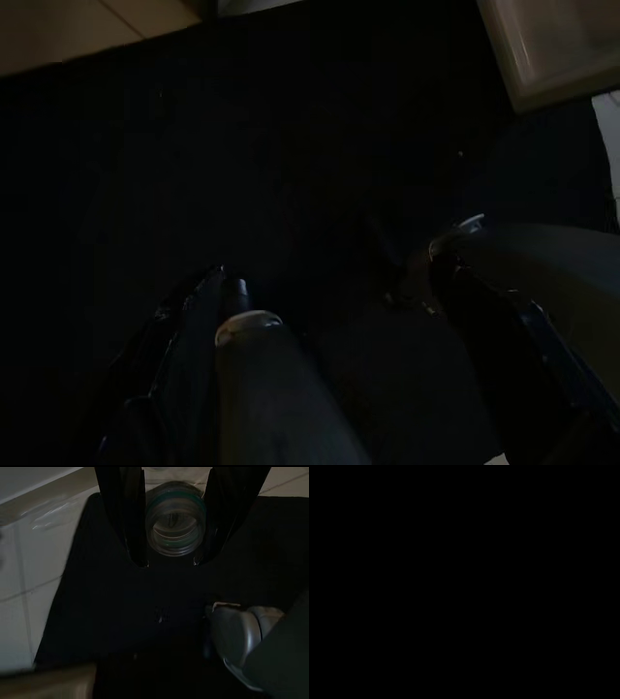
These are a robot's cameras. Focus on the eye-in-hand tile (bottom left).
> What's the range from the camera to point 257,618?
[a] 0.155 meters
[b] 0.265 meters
[b]
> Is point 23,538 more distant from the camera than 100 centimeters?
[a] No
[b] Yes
[a]
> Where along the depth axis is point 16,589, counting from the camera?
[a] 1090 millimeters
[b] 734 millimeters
[b]
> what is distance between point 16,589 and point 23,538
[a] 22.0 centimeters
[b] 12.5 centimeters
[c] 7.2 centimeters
[a]
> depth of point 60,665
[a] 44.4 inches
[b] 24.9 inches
[b]
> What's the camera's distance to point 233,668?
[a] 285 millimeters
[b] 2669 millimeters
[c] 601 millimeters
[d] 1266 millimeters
[a]
